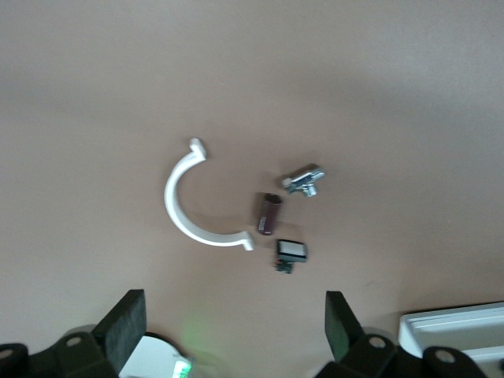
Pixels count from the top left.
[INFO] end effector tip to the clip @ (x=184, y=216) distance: 345 millimetres.
